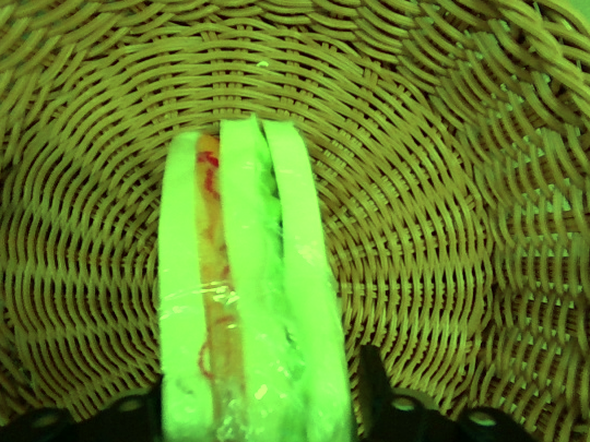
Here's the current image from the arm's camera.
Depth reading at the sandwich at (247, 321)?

Approx. 11.0 centimetres.

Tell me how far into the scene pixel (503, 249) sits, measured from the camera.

Approx. 17.1 centimetres.

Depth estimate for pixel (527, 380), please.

Approx. 16.3 centimetres.

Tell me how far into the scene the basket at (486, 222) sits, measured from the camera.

Approx. 17.2 centimetres.

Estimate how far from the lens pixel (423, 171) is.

Approx. 16.9 centimetres.

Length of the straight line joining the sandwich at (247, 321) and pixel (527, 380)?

Approx. 12.3 centimetres.

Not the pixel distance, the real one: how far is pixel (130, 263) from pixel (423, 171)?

Approx. 12.9 centimetres.

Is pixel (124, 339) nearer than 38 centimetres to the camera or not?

Yes.

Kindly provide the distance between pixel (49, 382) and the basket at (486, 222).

Approx. 20.5 centimetres.

